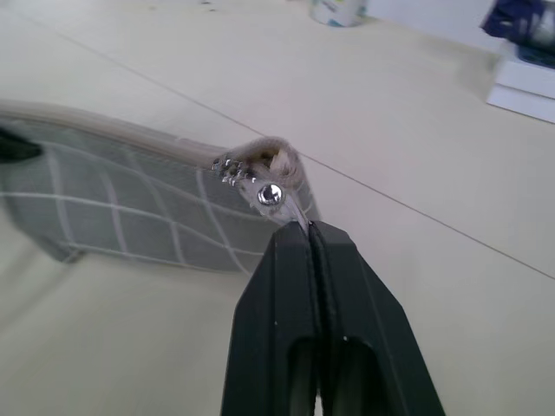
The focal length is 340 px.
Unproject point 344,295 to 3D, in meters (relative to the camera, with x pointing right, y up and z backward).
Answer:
(0.014, -0.017, -0.064)

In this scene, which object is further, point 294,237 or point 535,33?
point 535,33

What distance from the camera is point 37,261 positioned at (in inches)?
9.31

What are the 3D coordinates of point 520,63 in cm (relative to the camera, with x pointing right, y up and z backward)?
(27.9, 16.3, -38.1)

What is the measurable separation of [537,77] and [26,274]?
52.6 centimetres

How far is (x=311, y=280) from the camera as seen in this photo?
7.1 cm

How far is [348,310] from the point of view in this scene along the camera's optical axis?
0.062 meters

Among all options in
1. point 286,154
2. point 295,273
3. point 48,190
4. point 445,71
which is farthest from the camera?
point 445,71

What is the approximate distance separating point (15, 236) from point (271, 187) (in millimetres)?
241

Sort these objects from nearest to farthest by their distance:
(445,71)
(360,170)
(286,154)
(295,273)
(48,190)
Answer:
(295,273) → (286,154) → (48,190) → (360,170) → (445,71)

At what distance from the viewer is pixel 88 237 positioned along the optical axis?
0.214m

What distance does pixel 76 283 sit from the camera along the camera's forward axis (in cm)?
22.6

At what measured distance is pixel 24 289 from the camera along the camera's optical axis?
0.223 metres

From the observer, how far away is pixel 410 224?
0.920ft

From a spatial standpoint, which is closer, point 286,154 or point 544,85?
point 286,154

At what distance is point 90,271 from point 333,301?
8.53 inches

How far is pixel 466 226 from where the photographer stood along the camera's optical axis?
28.1cm

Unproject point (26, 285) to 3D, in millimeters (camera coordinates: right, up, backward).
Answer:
(-164, -52, -225)

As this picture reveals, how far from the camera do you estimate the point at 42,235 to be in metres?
0.217

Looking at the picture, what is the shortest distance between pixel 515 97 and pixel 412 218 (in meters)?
0.249

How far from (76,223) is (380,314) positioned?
0.642ft

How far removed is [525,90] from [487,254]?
25.1cm

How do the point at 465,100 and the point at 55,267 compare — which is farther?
the point at 465,100
